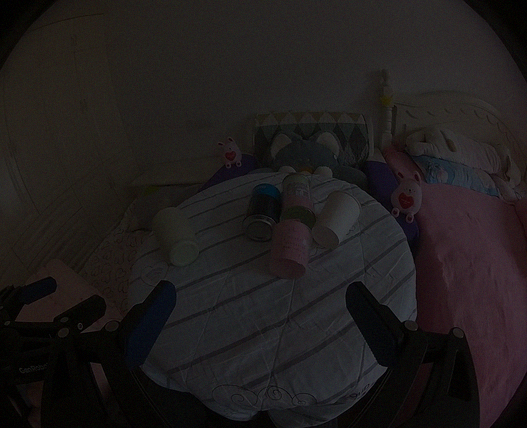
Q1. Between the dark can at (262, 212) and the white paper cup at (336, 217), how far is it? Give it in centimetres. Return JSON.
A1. {"answer_cm": 12.6}

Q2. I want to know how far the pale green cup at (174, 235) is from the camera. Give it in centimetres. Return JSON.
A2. {"answer_cm": 33.3}

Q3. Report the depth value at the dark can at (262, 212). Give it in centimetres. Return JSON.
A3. {"answer_cm": 35.2}

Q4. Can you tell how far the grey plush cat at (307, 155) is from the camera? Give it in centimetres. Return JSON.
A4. {"answer_cm": 94.7}

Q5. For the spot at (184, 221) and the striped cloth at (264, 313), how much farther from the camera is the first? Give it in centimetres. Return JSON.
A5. {"answer_cm": 9.6}

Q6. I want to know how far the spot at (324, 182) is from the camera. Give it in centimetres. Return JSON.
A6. {"answer_cm": 50.8}

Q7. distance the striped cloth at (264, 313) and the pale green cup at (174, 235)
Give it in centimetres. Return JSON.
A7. {"answer_cm": 19.7}

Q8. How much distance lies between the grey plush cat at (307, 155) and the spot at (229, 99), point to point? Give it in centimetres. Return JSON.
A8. {"answer_cm": 72.8}

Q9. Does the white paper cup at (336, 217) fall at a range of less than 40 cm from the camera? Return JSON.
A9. {"answer": true}

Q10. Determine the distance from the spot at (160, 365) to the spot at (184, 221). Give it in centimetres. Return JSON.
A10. {"answer_cm": 25.3}

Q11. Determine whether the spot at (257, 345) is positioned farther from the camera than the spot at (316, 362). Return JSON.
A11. {"answer": true}

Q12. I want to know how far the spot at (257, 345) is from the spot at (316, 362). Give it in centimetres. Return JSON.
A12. {"answer_cm": 7.7}

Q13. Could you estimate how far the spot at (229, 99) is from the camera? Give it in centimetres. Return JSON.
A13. {"answer_cm": 120.3}

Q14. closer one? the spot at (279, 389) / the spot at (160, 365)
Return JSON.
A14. {"answer": "spot at (279, 389)"}

